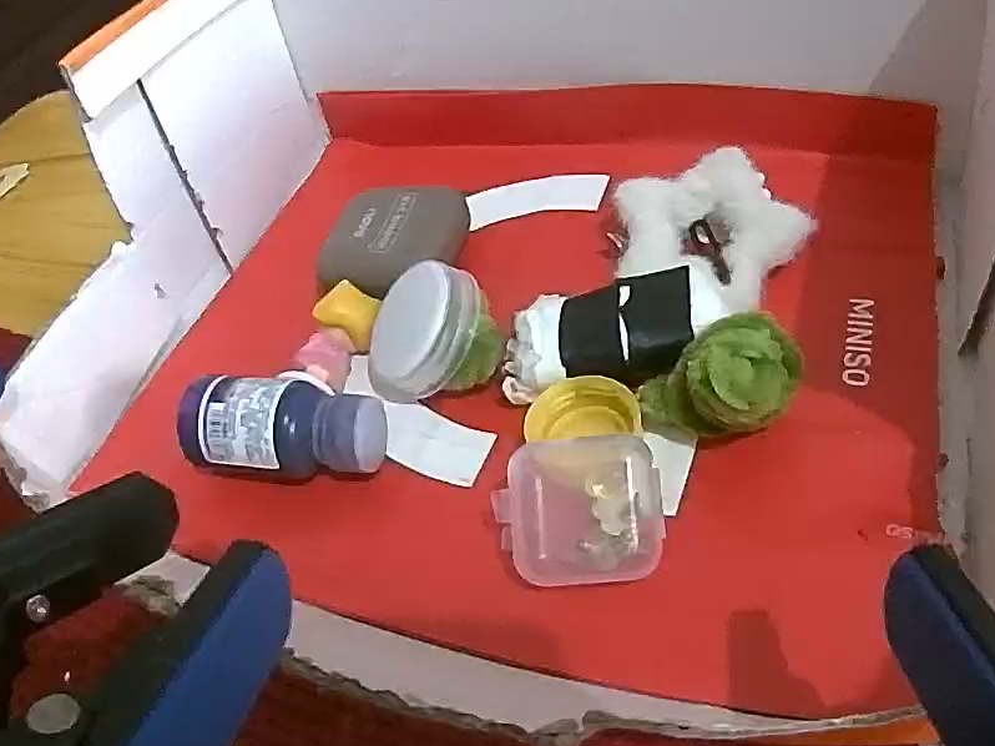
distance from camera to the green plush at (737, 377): 7 in.
